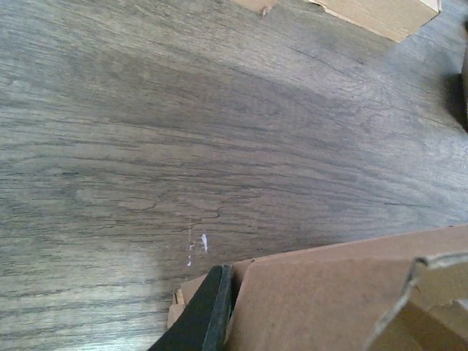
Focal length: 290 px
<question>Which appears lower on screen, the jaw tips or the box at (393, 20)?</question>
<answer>The jaw tips are lower in the image.</answer>
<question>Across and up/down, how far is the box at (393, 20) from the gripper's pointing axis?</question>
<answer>Move 176 mm to the right and 99 mm up.</answer>
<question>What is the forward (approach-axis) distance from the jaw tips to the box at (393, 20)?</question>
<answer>About 294 mm, forward only.</answer>
